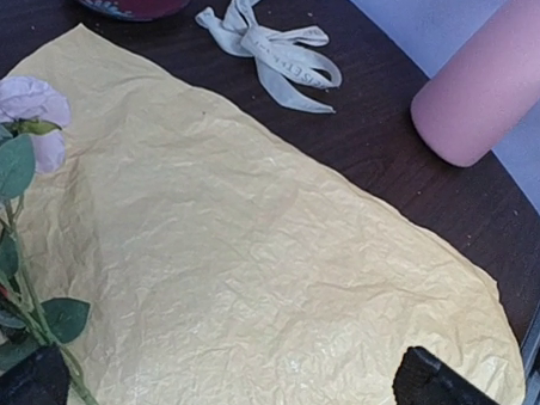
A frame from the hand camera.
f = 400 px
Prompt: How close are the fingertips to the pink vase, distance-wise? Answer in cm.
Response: 42.8

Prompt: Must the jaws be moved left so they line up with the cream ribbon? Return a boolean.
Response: false

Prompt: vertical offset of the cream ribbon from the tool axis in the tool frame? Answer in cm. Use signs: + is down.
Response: -1.7

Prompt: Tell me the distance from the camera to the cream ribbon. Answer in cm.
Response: 41.5

